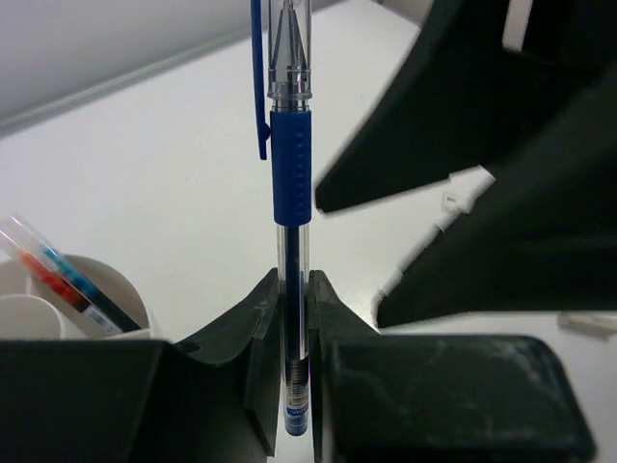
Query: Tell me the distance from the viewpoint to the point at (507, 213).
Result: 8.5 cm
Query: So how far away from us is the point at (280, 80) in this picture?
Result: 8.5 cm
Query: Camera-to-point at (473, 251) range?
Result: 8.9 cm
Query: What's the z-distance of the point at (141, 95) from the camera?
Result: 51.2 cm
Query: How far is it from the point at (280, 80) over to the point at (71, 337)?
Result: 21.0 cm
Query: What's the as-the-crow-flies distance from the point at (151, 78) to the point at (141, 95)?
Result: 4.4 cm
Query: Depth of the point at (71, 337) from the viewer?
Result: 21.8 cm
